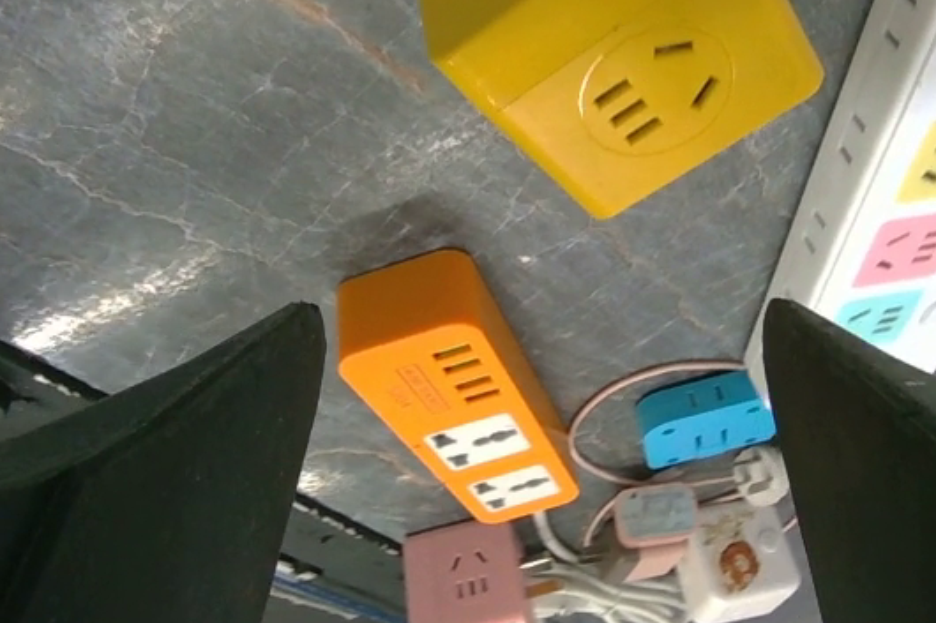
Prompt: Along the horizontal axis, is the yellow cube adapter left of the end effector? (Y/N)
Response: N

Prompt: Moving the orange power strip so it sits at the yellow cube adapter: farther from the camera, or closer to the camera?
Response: closer

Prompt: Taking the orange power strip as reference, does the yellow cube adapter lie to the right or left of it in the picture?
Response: right

